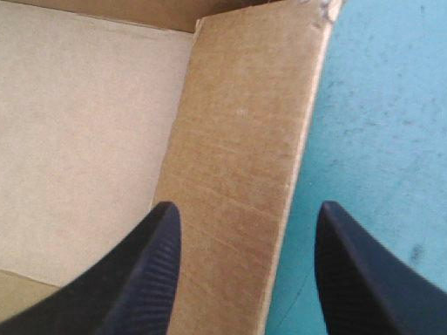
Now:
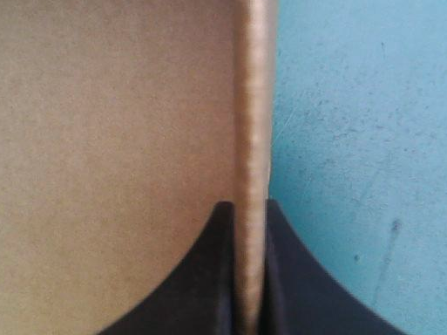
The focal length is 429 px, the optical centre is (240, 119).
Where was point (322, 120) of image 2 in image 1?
[332, 108]
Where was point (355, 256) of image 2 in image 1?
hidden
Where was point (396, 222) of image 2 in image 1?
[418, 248]
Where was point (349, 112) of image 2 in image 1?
[369, 99]
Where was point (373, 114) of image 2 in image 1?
[400, 104]
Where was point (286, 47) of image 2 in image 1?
hidden
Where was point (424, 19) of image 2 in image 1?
out of view
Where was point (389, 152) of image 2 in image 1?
[418, 156]
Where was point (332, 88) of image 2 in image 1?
[348, 65]
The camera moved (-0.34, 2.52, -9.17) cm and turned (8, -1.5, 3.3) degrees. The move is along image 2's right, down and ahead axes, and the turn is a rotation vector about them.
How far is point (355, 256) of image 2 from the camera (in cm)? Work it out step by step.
Same point in image 1: hidden, so can't triangulate
Depth ≈ 33.0 cm
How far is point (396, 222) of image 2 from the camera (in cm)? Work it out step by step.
Same point in image 1: (418, 248)
Lens distortion: small
With the camera's turn undone = (418, 248) rotated by (-8, 1.5, -3.3) degrees = (451, 307)
Parallax in y = 307 − 222 = 85 px
Pixels from centre = 307 − 119 = 188 px
Depth = (focal length × move down − pixels from centre × move ahead) ÷ parallax = (429 × 2.52 − 188 × (-9.17)) ÷ 85 = (1081.08 − (-1723.96)) ÷ 85 = 2805.04 ÷ 85 = 33.0 cm
